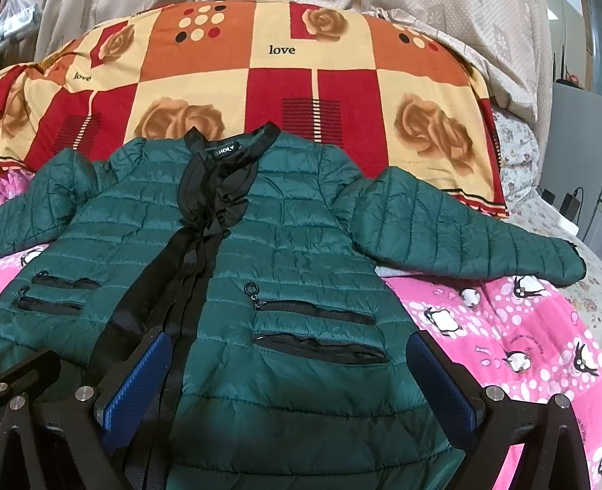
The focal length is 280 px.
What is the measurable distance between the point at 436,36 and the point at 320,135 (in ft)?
1.505

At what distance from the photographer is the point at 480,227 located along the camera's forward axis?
405 millimetres

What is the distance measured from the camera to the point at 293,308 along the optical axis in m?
0.251

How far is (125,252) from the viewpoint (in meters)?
0.284

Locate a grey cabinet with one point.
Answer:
[601,184]

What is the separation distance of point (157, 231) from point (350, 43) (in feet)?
1.795

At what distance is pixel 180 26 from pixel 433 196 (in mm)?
672

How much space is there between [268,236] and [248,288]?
12.7 cm

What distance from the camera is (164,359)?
97 millimetres

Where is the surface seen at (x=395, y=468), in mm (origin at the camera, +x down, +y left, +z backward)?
(141, -63, -129)

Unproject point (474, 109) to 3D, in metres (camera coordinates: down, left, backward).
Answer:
(-0.307, -0.397, -0.493)

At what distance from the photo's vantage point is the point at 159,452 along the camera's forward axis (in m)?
0.111

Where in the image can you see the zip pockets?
[320, 348]

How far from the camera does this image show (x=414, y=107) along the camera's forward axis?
50.3 centimetres

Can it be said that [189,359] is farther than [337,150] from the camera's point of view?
No

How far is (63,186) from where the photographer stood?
0.323 meters

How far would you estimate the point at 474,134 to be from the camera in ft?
1.631

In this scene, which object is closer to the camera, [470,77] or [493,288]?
[493,288]

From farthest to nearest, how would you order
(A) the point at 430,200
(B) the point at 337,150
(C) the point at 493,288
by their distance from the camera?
(B) the point at 337,150 → (A) the point at 430,200 → (C) the point at 493,288
